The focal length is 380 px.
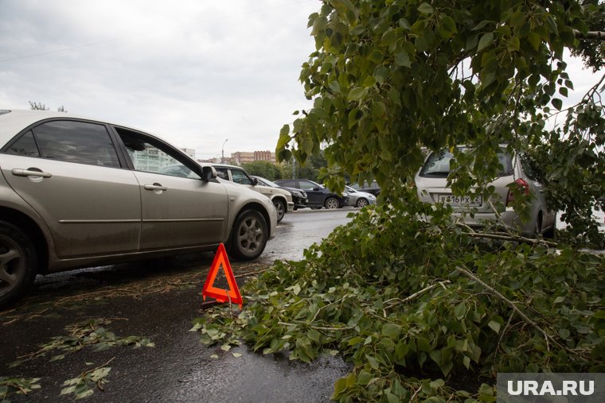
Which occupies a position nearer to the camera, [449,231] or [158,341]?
[158,341]

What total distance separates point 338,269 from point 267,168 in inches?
2906

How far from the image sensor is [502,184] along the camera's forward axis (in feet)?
17.1

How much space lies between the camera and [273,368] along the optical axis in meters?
2.19

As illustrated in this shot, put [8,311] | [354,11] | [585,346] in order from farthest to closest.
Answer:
[8,311] > [585,346] > [354,11]

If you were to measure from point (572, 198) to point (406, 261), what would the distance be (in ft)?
11.8

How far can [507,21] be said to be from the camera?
138 centimetres

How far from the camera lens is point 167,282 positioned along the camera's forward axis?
4.04m

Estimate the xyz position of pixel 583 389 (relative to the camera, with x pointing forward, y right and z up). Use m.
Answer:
(1.77, 1.30, -0.87)

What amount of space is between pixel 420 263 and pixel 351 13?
2.22 meters

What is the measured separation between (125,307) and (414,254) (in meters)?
2.49

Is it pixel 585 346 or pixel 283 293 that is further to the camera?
pixel 283 293

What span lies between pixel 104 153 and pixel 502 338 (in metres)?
3.74

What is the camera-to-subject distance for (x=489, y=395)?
1.66m

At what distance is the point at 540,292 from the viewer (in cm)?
224

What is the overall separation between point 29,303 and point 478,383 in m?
3.50

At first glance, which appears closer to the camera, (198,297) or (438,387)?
(438,387)

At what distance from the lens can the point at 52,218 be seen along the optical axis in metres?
3.24

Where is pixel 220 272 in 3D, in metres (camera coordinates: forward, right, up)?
(4.54, -0.97, -0.84)

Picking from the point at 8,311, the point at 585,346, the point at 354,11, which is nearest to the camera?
the point at 354,11

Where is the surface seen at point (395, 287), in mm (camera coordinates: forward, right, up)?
(3115, 757, -702)

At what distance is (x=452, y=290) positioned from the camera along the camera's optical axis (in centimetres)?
213

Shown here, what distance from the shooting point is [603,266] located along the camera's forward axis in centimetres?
247
